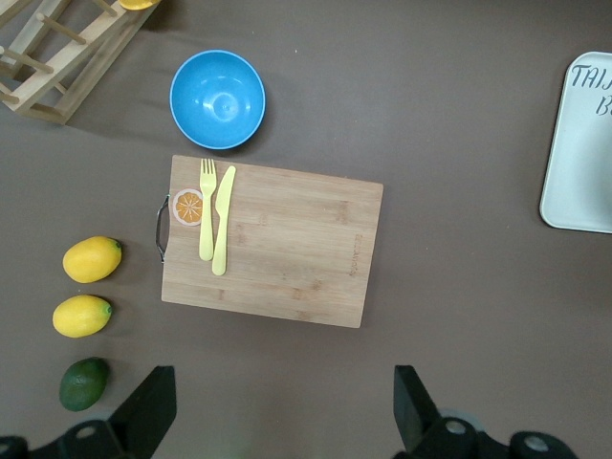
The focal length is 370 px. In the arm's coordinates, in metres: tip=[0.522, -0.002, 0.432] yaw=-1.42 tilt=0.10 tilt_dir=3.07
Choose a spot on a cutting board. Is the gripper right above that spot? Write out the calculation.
Cutting board: pixel (302, 229)
Going straight down, the gripper lands at: (308, 224)
Error right in the image ≈ -0.009 m
Error up in the image ≈ -0.007 m
Image right, in the arm's axes = (cos(yaw), sin(yaw)) = (cos(-1.42), sin(-1.42)) = (0.150, -0.989)
Image up, in the arm's axes = (-sin(yaw), cos(yaw)) = (0.989, 0.150)
Move = error right × image right + error up × image up = -0.009 × (0.150, -0.989) + (-0.007) × (0.989, 0.150) = (-0.008, 0.008) m
New position = tip + move = (0.522, -0.002) + (-0.008, 0.008) = (0.514, 0.006) m
Length of the move = √((-0.008)² + 0.008²) = 0.011 m
Lined up (within 0.02 m)? 0.011 < 0.02, so yes
